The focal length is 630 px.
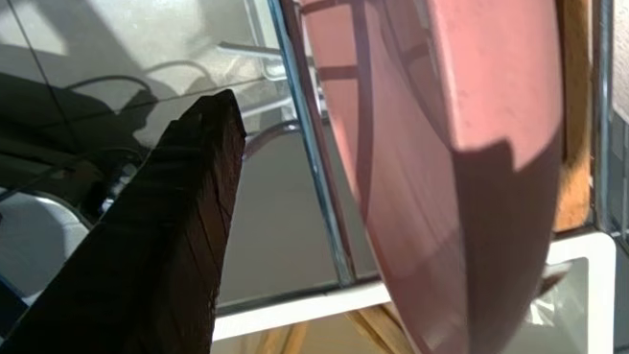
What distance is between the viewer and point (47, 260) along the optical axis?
1.998 ft

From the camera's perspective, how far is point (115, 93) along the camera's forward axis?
0.758 meters

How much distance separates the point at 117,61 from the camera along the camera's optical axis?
28.86 inches

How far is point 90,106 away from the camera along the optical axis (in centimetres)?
77.4

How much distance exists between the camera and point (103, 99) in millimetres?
765

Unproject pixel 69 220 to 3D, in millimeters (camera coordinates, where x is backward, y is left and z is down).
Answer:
(-590, 209, 36)

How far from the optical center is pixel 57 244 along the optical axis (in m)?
0.601

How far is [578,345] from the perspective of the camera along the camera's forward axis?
0.869 ft

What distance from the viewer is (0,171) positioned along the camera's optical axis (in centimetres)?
58.2

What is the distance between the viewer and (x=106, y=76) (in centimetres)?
74.9
